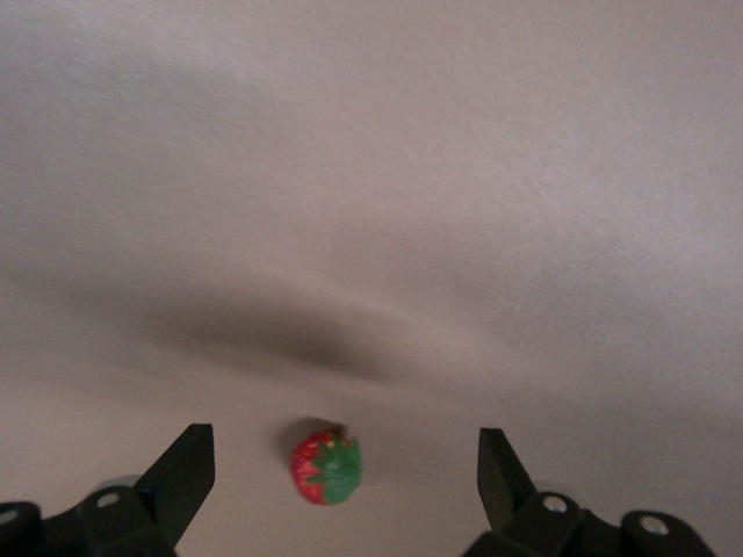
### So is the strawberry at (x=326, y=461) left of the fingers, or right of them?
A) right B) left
B

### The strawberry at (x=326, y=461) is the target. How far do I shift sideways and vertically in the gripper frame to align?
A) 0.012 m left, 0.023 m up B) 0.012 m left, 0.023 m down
B

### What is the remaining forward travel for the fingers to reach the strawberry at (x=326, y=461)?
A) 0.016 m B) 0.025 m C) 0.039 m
C

